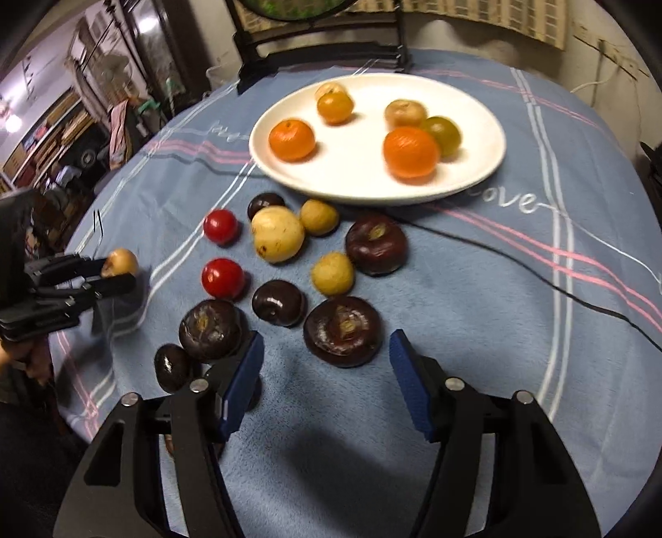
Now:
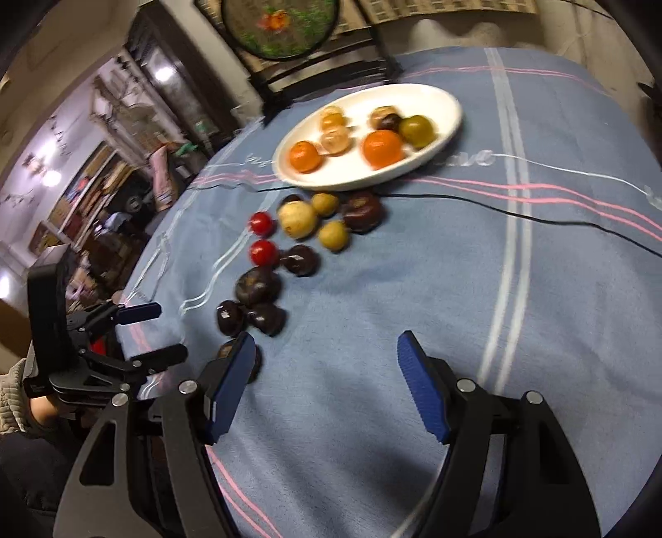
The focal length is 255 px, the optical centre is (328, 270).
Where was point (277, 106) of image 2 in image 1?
[258, 72]
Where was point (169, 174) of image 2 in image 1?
[125, 132]
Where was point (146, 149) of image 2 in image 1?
[110, 101]
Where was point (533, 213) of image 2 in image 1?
[574, 290]
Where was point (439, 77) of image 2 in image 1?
[460, 83]
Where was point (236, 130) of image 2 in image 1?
[205, 93]
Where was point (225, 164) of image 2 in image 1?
[184, 129]
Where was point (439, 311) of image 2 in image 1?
hidden
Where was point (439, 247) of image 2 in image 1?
[478, 321]
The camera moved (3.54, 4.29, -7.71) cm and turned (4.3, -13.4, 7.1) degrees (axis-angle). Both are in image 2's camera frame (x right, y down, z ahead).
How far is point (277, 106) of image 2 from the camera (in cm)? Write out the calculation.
In image 1: (258, 72)
Lens distortion: too large to triangulate
Estimated depth ≈ 58.4 cm
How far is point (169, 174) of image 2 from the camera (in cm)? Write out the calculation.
In image 1: (125, 132)
Lens distortion: too large to triangulate
Estimated depth ≈ 172.7 cm
